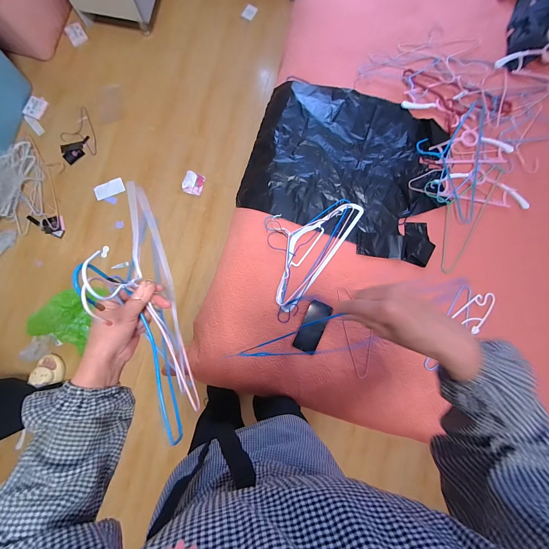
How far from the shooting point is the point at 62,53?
1433 mm

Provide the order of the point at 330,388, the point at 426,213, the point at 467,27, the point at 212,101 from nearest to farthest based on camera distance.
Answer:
the point at 330,388 → the point at 426,213 → the point at 467,27 → the point at 212,101

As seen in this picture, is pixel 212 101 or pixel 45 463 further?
pixel 212 101

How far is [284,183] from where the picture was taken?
844 mm

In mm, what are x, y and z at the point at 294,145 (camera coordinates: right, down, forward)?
(65, -428, 851)

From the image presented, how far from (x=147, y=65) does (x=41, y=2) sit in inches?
20.14

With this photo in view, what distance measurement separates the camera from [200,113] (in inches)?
55.36

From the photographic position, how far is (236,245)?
0.86 m

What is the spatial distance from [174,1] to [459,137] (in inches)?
69.24

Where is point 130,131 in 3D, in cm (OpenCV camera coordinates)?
(-77.1, -76.5, 137.0)

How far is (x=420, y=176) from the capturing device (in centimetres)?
87.0

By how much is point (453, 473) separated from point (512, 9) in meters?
1.61

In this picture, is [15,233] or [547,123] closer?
[547,123]

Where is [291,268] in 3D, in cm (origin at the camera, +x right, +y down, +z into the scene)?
(5.4, -1.9, 80.7)

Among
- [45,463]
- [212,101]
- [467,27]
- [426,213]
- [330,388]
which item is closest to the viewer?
[45,463]

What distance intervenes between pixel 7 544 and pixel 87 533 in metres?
0.06

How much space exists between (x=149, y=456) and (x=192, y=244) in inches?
42.97

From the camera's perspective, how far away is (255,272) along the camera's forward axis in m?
0.81

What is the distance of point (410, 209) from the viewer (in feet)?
2.80

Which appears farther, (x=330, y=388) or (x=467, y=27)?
(x=467, y=27)

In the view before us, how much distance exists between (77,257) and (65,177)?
0.42m

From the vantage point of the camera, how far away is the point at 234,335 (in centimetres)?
80.2

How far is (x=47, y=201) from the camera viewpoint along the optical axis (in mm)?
1328
